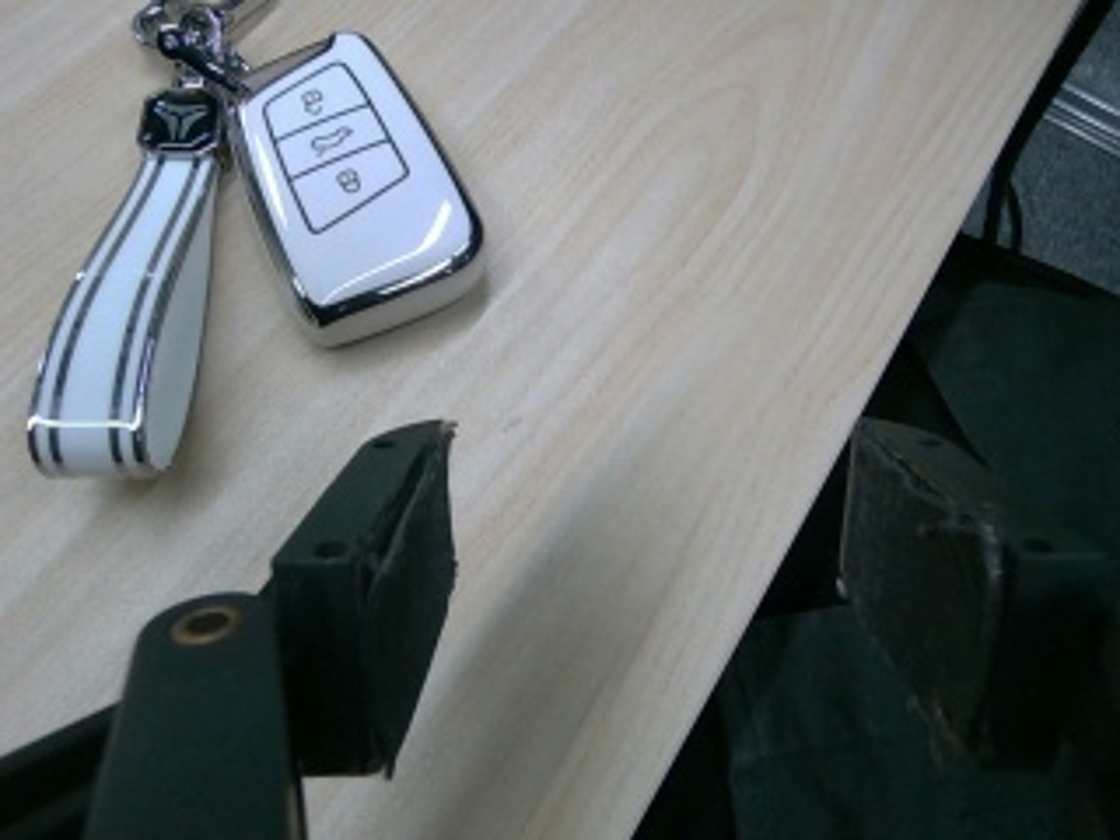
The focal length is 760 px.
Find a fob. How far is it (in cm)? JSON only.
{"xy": [372, 232], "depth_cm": 14.6}
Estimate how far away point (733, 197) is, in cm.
18.0
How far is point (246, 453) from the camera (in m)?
0.142
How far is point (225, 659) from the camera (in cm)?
6.2
